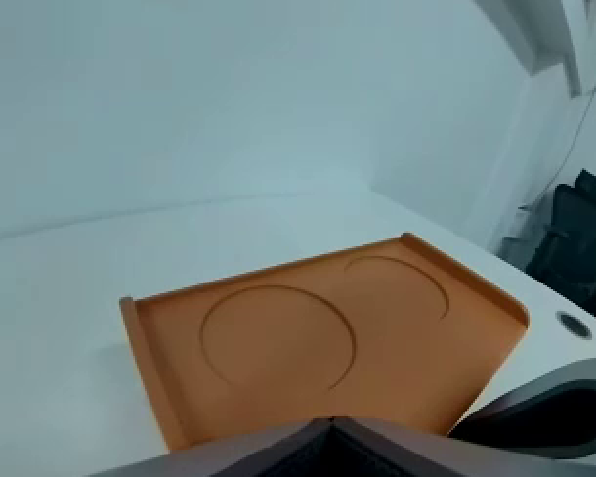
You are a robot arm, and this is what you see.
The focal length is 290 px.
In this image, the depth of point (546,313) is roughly 0.340 m.
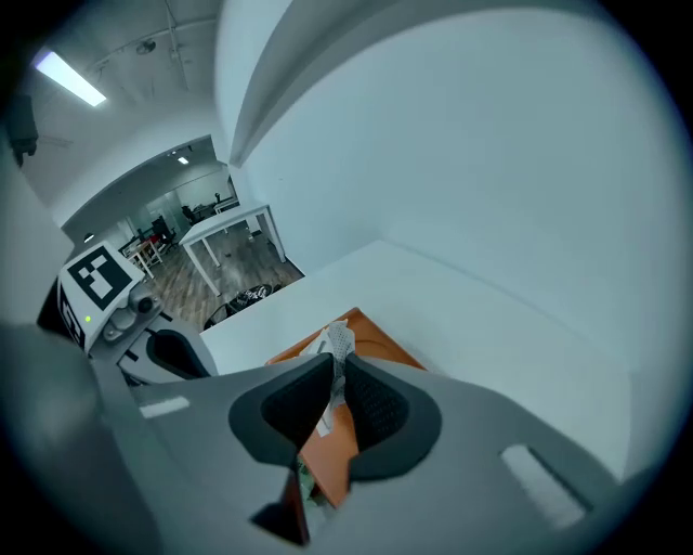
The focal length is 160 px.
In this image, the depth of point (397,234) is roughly 0.478 m.
